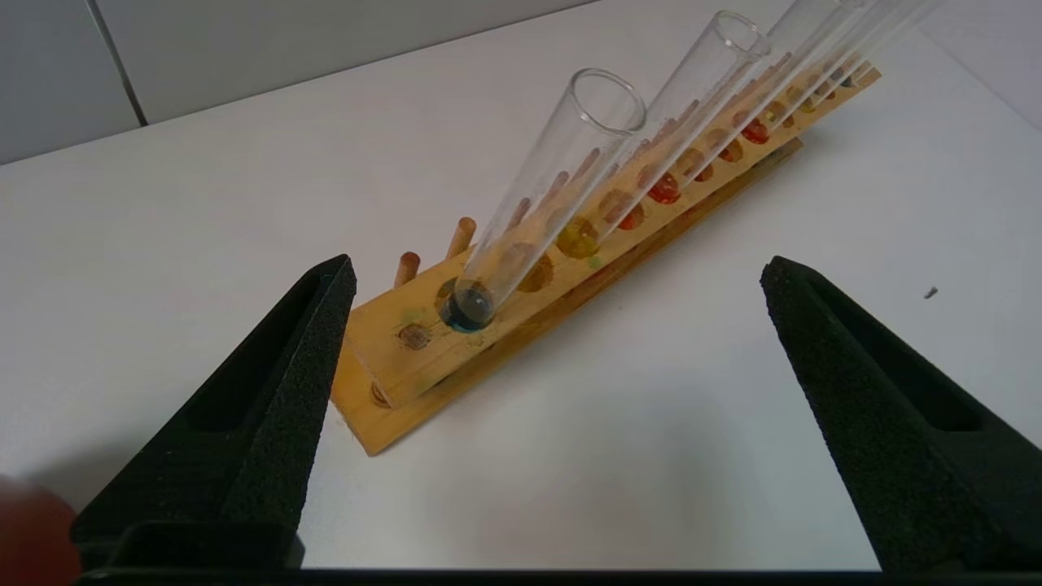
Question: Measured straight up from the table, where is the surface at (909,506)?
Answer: 19.6 centimetres

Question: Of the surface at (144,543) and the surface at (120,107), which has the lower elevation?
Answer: the surface at (120,107)

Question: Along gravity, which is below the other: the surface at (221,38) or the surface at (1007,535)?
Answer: the surface at (221,38)

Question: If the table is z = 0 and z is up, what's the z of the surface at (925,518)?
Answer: 19.9 centimetres

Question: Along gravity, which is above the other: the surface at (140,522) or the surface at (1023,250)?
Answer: the surface at (140,522)

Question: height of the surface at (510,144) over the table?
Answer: 0.0 centimetres

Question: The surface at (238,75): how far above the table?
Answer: 1.9 centimetres

